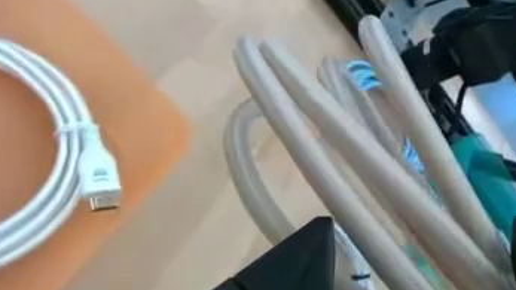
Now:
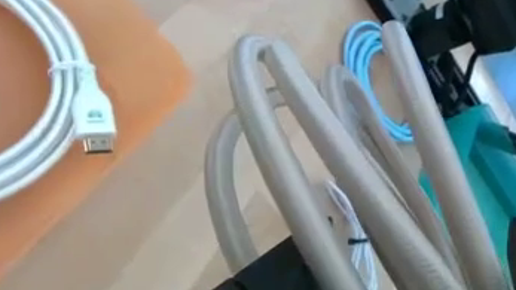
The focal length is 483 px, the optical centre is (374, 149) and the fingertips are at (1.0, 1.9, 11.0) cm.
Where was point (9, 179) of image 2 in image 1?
[19, 240]
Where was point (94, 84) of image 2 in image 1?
[98, 143]
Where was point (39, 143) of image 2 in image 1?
[47, 204]
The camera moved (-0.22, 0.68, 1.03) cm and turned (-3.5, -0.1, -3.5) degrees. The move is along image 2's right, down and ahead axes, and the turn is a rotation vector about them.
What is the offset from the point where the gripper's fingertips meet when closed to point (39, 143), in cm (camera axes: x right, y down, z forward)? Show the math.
Match in image 1: (47, 204)
Lens distortion: small, but the point shifts too little to triangulate reliably
Estimated depth ≈ 25.9 cm
Right of the camera ≈ -18.2 cm
Down from the camera ≈ -0.3 cm
Offset = (right, down, depth) - fingertips = (-18.2, -0.3, 25.9) - (1.0, 1.9, 11.0) = (-19.2, -2.2, 14.9) cm
Between the fingers? no
